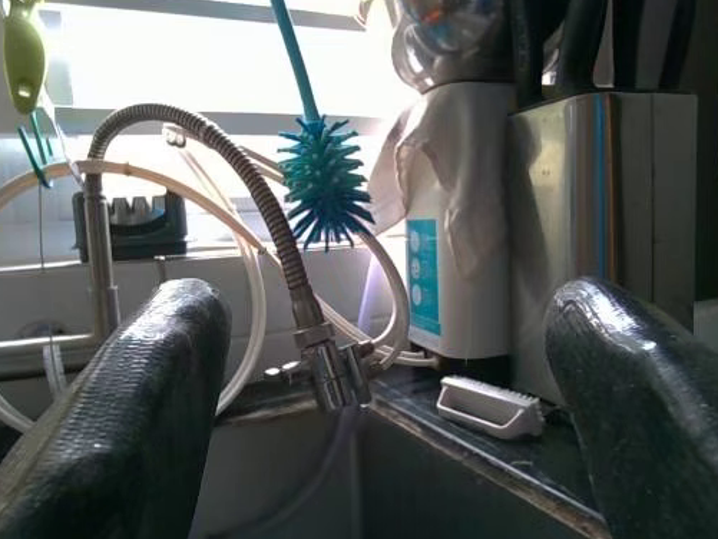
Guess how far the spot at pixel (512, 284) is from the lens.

0.449m

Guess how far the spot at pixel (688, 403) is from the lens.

0.063m

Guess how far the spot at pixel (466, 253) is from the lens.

0.447m

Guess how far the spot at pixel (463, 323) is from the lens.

0.466m

